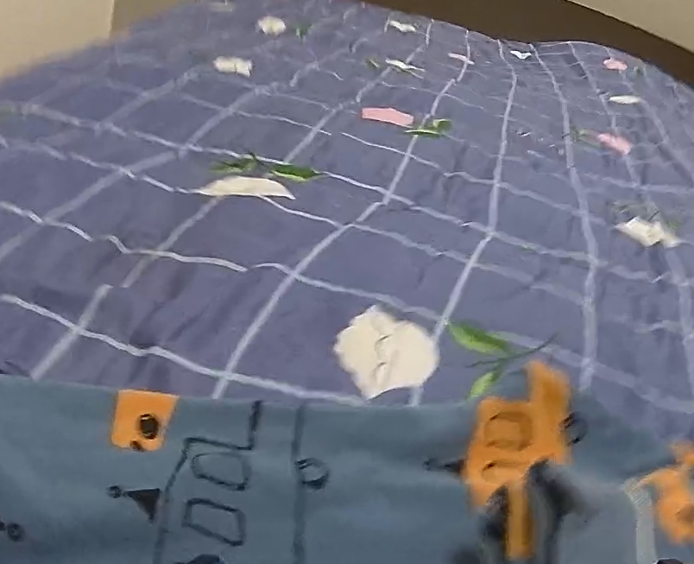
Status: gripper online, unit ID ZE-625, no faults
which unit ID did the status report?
ZE-625
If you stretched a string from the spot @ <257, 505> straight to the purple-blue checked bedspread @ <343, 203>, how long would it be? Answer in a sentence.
In the real scene, the spot @ <257, 505> and the purple-blue checked bedspread @ <343, 203> are separated by 21.5 cm, point to point.
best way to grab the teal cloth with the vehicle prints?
Pinch an edge and lift gently
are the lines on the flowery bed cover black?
No, they're whitish
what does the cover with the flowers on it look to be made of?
It looks like a soft woven fabric, possibly cotton.
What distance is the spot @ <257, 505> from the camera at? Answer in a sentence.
The range from the camera to the spot @ <257, 505> is 17.1 cm.
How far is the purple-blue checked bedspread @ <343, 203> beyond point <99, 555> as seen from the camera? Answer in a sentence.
Taking point <99, 555> as the reference, the purple-blue checked bedspread @ <343, 203> is farther away by 21.0 cm.
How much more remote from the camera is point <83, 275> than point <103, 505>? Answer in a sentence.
The offset in depth of point <83, 275> relative to point <103, 505> is 10.1 cm.
